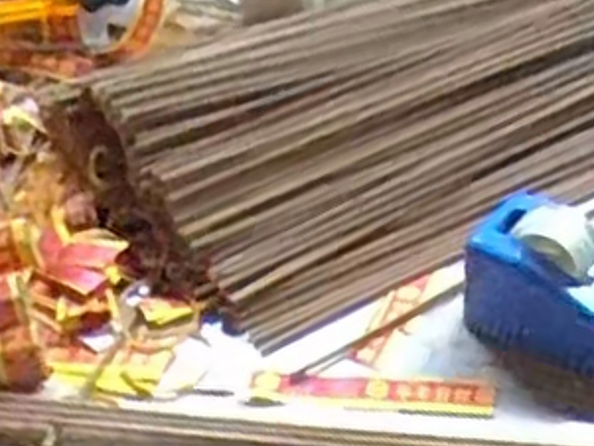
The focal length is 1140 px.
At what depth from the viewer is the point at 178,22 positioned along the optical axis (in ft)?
2.728

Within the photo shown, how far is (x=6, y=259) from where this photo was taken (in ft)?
1.853

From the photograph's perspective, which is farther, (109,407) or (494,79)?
(494,79)

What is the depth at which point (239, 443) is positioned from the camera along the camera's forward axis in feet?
1.635

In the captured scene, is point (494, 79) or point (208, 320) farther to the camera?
point (494, 79)

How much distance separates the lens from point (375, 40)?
66.7cm

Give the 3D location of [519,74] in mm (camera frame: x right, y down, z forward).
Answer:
(128, -86, 652)

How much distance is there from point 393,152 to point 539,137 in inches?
3.35

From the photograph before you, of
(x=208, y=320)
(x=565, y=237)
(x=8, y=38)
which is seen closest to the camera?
(x=565, y=237)

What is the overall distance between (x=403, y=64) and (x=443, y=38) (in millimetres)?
31

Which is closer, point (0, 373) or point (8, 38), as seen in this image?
point (0, 373)

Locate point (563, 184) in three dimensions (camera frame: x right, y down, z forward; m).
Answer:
(0.147, -0.022, 0.622)

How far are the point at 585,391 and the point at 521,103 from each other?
8.13 inches

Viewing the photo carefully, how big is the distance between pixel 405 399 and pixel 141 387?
0.122m

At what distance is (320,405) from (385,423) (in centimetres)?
3.2

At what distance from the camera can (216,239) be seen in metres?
0.581

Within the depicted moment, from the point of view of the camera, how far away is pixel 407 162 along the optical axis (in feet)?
2.032

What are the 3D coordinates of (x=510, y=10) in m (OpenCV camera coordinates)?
(0.126, -0.126, 0.674)

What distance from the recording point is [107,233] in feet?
1.990

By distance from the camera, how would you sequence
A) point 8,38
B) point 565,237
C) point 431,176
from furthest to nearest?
point 8,38 > point 431,176 > point 565,237

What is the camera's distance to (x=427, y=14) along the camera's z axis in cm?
67.6

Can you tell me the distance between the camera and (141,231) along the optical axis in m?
0.603

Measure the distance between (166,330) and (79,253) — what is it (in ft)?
0.214
